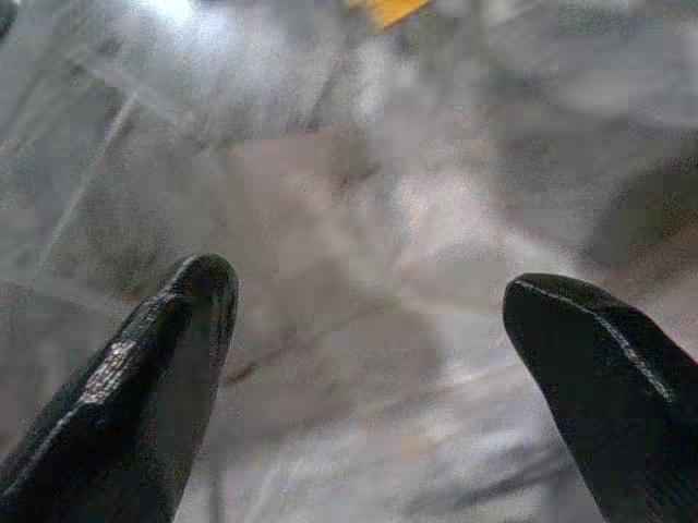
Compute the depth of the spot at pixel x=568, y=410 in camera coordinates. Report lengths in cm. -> Roughly 8.0 cm from the viewpoint.
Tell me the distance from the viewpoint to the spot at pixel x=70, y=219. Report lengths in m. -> 0.933 m, roughly.
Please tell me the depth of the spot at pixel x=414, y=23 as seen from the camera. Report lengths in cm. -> I'd say 89.6 cm.
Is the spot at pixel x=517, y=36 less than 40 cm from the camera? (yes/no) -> No.
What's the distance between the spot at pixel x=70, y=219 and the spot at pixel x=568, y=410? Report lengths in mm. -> I'd say 1071 mm.
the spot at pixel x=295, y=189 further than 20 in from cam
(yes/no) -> Yes.
